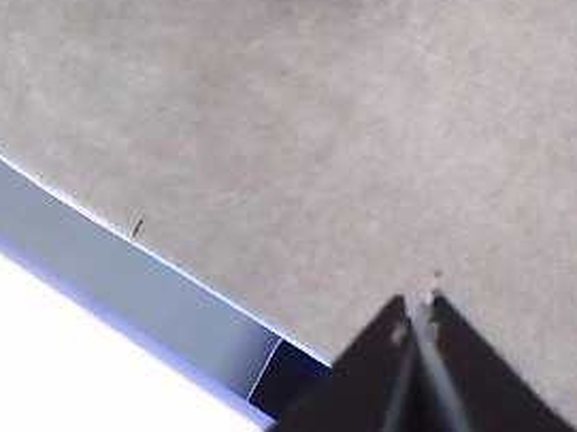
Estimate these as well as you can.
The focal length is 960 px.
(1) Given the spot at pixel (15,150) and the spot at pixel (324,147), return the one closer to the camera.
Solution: the spot at pixel (324,147)
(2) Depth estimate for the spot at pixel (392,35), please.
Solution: approx. 17.3 in
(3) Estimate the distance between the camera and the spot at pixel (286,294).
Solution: approx. 17.6 in
